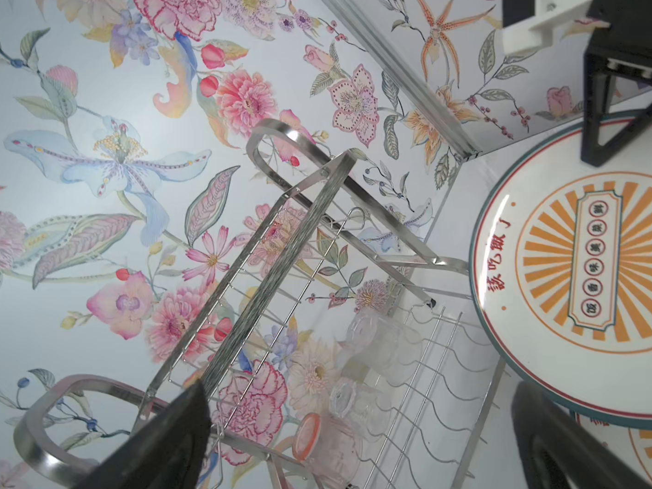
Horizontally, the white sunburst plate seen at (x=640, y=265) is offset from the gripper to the right.
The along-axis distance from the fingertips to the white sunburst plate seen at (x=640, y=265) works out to 0.113 m.
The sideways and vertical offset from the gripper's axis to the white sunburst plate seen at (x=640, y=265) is 0.193 m right and 0.031 m down.
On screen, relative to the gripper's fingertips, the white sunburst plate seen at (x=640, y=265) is higher.
